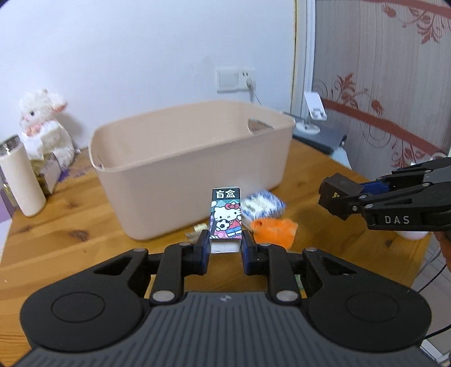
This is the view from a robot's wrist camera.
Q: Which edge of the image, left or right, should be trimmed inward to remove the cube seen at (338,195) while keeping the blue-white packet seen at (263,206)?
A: right
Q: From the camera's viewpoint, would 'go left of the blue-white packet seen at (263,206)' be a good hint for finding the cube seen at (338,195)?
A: no
